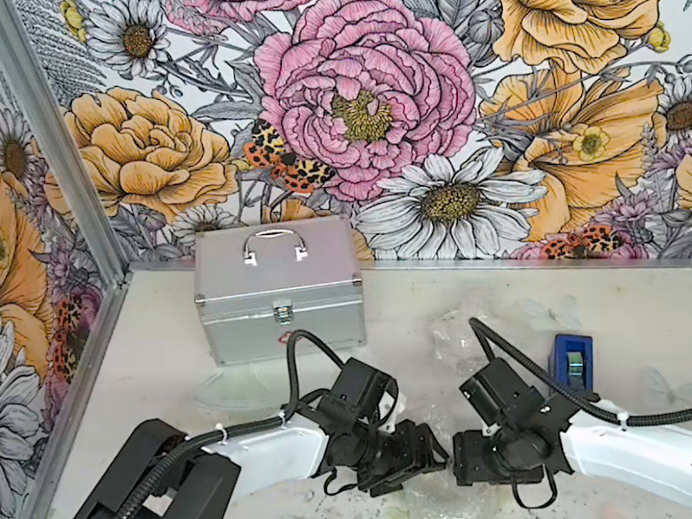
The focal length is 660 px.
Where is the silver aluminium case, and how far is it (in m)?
(255, 286), 0.998 m
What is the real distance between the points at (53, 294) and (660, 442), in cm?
94.5
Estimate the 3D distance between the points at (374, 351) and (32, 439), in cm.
54.4
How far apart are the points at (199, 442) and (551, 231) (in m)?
0.86
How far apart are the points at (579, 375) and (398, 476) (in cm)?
34.3
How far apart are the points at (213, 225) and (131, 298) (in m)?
0.20
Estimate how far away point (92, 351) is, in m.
1.18
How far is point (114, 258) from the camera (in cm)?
123.0
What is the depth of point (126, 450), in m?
0.52
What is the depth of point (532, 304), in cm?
118.1
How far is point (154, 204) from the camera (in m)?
1.17
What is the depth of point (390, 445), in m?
0.83
